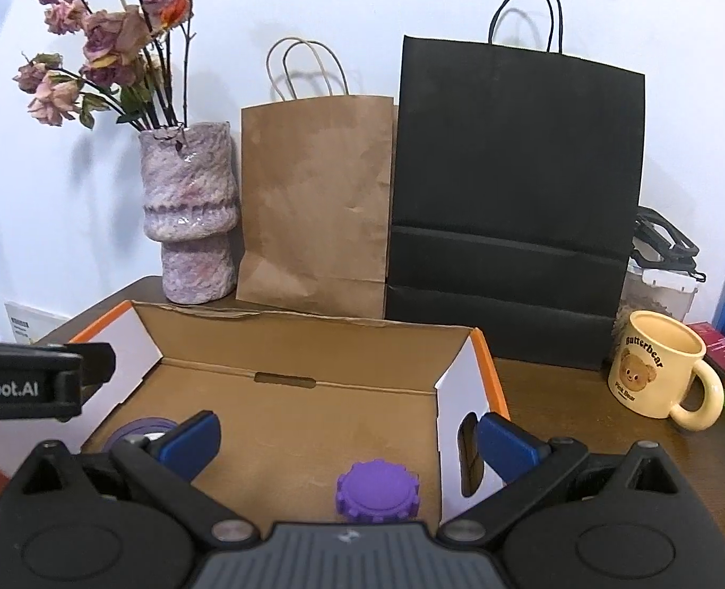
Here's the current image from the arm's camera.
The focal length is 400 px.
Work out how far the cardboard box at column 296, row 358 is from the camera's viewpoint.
35.1 cm

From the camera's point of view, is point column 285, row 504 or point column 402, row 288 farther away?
point column 402, row 288

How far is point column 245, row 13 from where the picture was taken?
44.4 cm

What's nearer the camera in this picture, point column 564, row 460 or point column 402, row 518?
point column 564, row 460

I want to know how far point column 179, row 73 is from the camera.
48.9 cm

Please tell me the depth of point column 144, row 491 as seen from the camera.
6.3 cm

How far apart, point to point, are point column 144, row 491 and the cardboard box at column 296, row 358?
29.0 cm

